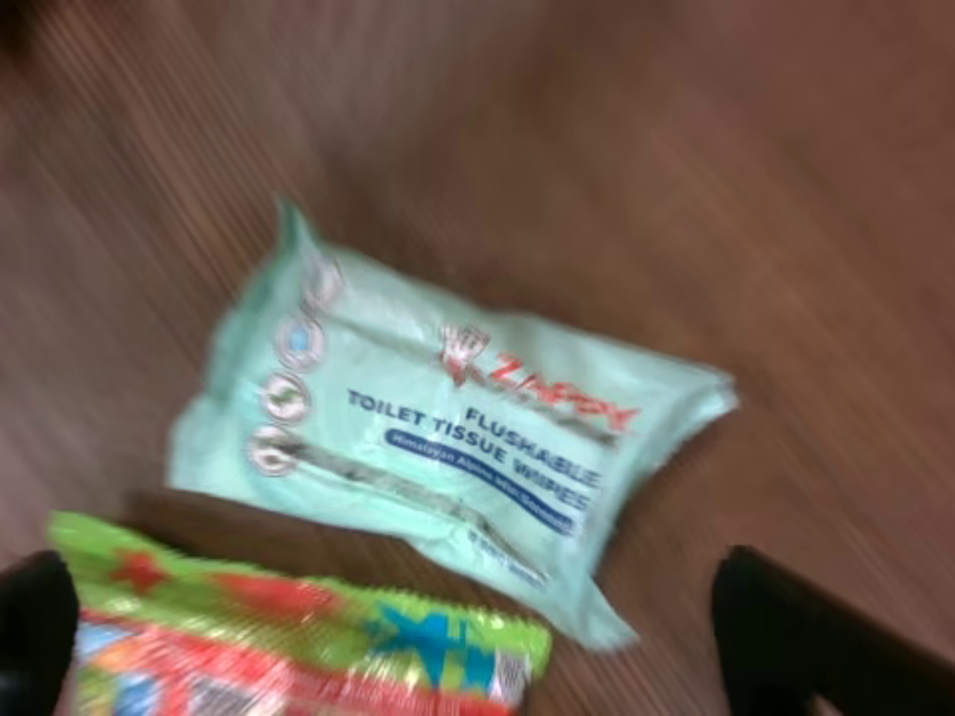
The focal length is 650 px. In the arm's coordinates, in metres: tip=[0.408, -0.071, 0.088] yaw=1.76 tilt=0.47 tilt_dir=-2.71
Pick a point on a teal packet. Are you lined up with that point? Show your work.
Teal packet: at (420, 418)
Where the gripper would land: (428, 491)
Gap right in the picture ≈ -0.003 m
Gap up in the picture ≈ 0.019 m
Picture right, in the arm's axes = (cos(yaw), sin(yaw)) = (cos(1.76), sin(1.76)) = (-0.188, 0.982)
Picture up, in the arm's axes = (-sin(yaw), cos(yaw)) = (-0.982, -0.188)
Move = gap right * picture right + gap up * picture up = -0.003 * (-0.188, 0.982) + 0.019 * (-0.982, -0.188) = (-0.018, -0.007) m
New position = tip + move = (0.408, -0.071) + (-0.018, -0.007) = (0.390, -0.078) m
Distance to move = sqrt((-0.018)^2 + (-0.007)^2) = 0.019 m
Lined up (within 0.02 m)? 0.019 < 0.02, so yes
